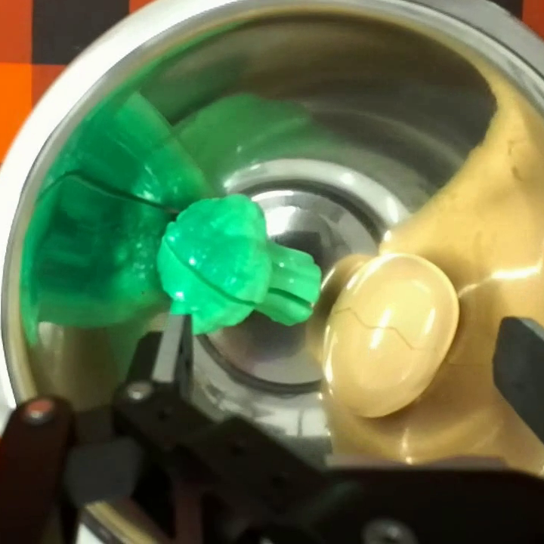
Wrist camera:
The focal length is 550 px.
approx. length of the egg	0.06 meters
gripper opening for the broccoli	0.06 meters
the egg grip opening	0.04 meters
